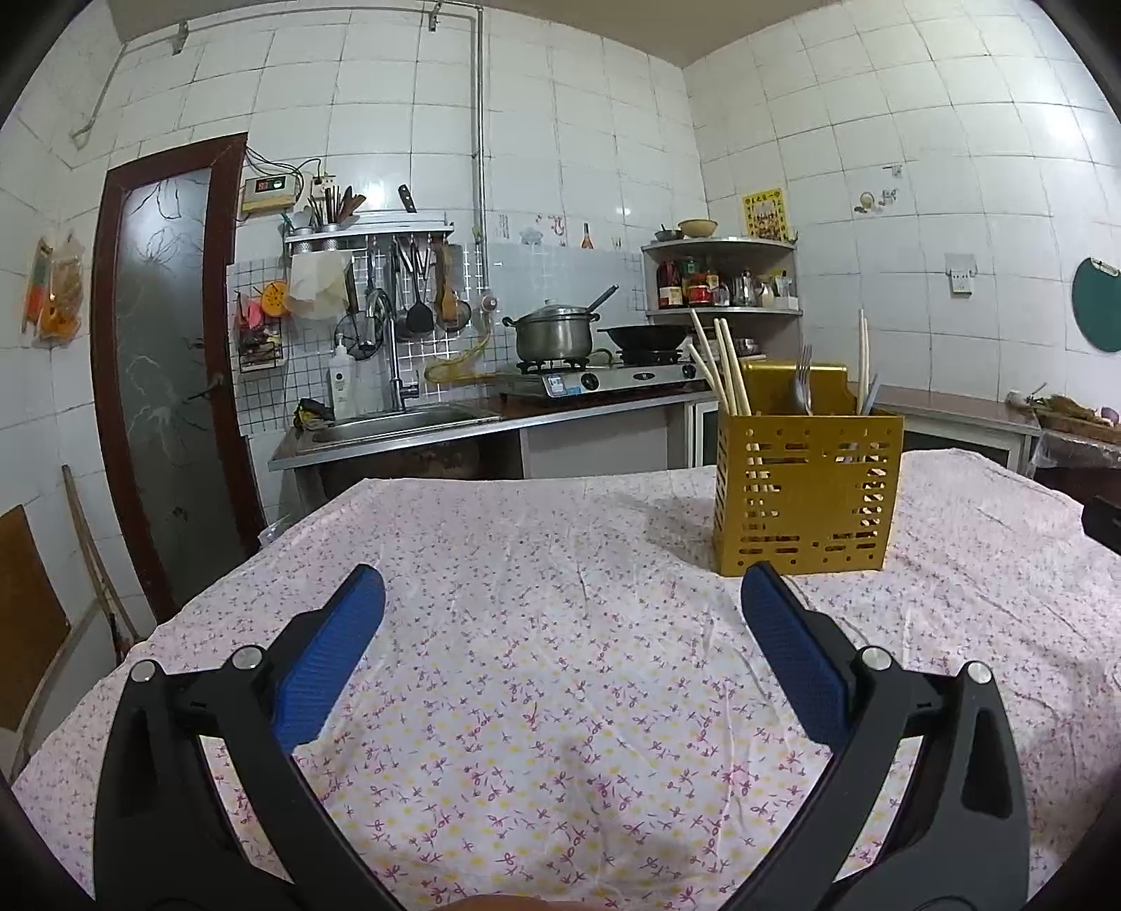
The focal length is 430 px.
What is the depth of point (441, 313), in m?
1.420
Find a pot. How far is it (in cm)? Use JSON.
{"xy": [551, 333], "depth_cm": 129.7}
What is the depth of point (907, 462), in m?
0.513
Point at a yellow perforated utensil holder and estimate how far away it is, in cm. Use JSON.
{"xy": [803, 488], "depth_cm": 29.0}
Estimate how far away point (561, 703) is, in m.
0.204
